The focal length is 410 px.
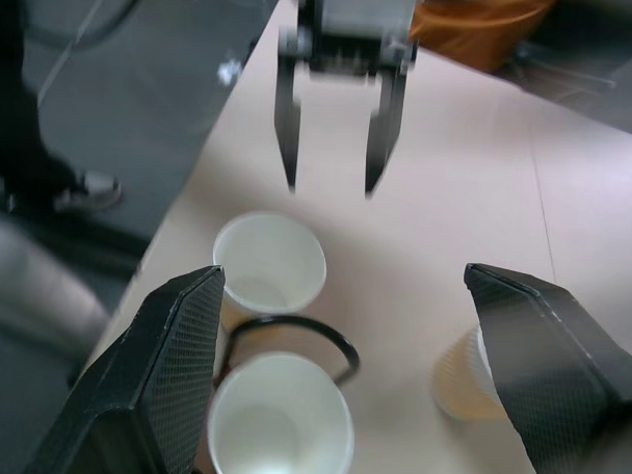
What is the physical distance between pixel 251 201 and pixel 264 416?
197 mm

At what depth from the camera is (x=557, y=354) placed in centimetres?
6.8

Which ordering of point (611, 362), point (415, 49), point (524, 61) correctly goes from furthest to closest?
point (524, 61) > point (415, 49) > point (611, 362)

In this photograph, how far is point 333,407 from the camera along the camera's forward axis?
253mm

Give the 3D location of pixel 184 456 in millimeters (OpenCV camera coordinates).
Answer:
(-23, 38, 70)

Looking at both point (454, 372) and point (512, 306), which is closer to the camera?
point (512, 306)

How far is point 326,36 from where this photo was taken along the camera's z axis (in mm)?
211

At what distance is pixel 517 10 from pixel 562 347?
3.435 feet

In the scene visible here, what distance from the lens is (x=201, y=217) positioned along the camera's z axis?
1.214 feet

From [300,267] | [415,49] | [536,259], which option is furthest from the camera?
[536,259]

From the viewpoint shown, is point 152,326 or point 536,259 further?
point 536,259

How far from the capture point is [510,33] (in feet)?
3.037

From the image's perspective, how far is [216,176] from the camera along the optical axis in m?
0.401

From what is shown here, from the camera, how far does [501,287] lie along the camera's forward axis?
0.285 ft

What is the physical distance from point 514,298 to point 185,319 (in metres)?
0.064

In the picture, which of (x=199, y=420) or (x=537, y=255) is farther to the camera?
(x=537, y=255)

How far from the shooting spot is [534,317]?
74mm

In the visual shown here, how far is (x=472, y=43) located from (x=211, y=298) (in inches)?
40.15

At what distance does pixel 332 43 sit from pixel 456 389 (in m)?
0.253

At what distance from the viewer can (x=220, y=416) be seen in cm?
25.9

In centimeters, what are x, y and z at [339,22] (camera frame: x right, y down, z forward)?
(1.2, -10.9, 20.7)

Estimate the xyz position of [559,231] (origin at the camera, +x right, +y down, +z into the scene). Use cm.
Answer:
(29.6, -0.7, 50.1)
